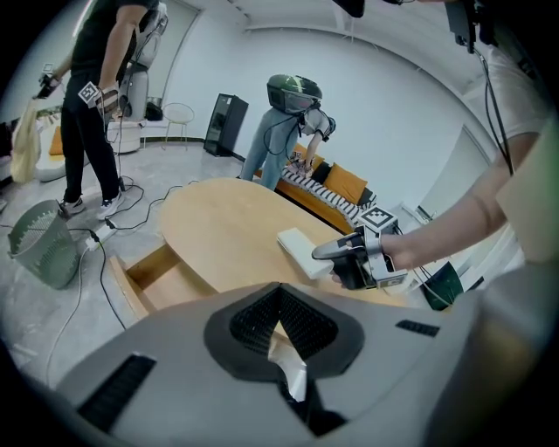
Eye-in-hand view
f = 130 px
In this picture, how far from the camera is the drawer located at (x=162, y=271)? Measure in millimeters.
I'd estimate 257 millimeters.
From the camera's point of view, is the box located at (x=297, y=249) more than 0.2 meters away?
Yes
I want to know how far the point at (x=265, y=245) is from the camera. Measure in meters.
Roughly 0.34 meters from the viewpoint.
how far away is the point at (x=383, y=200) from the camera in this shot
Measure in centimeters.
It's 157 centimeters away.
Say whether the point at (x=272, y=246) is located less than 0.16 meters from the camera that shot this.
No
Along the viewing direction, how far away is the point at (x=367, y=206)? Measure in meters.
Looks like 1.56 meters.
